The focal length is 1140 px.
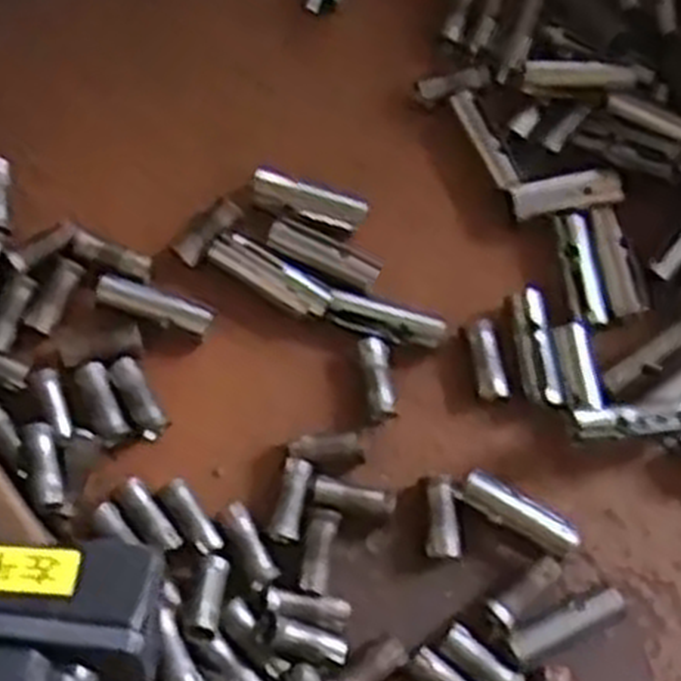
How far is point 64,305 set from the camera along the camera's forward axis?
13.92 inches

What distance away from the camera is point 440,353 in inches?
14.38

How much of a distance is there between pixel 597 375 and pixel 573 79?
9.8cm

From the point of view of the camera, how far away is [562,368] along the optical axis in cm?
36.0

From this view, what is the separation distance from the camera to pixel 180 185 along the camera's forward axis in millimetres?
381

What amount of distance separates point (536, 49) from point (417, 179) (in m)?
0.058

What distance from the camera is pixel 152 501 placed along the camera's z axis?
336mm

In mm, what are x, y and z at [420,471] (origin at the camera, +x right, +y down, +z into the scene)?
(25, 41, 355)

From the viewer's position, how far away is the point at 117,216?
37.2 cm

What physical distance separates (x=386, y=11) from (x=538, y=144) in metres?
0.072

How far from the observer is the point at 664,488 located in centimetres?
36.4

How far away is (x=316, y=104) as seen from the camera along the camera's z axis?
39.4 centimetres

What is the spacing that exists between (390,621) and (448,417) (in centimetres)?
6.6

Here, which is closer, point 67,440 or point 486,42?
point 67,440

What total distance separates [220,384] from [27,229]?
81 millimetres

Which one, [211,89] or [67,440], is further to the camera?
[211,89]

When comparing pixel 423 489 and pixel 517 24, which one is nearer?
pixel 423 489

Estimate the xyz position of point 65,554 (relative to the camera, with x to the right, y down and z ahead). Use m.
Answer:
(-0.060, 0.047, 0.246)

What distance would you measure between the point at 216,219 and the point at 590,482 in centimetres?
14.5

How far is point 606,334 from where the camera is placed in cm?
36.5

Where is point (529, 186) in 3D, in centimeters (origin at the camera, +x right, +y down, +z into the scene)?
(6.1, -5.0, 37.5)
